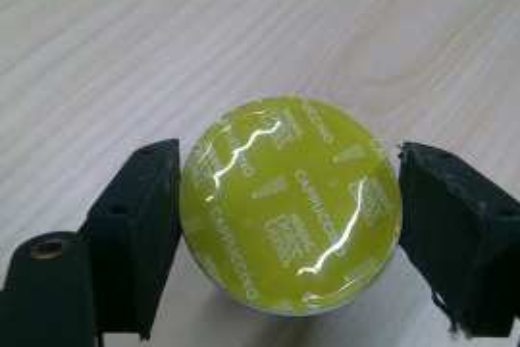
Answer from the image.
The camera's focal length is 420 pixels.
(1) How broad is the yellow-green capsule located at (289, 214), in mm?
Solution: About 46 millimeters.
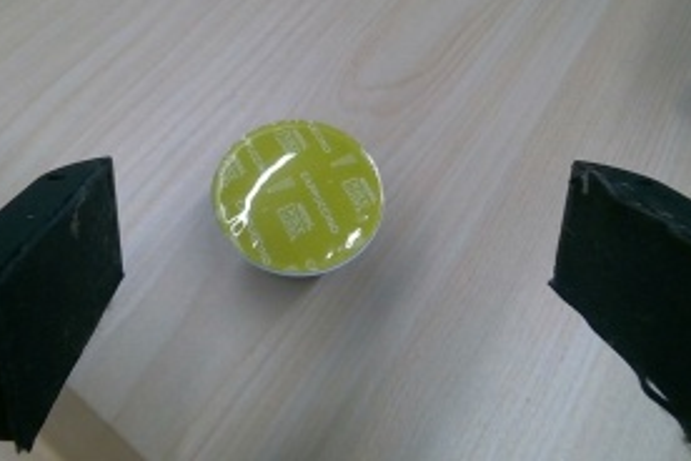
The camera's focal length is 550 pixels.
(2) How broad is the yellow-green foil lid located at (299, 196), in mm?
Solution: About 52 millimeters.
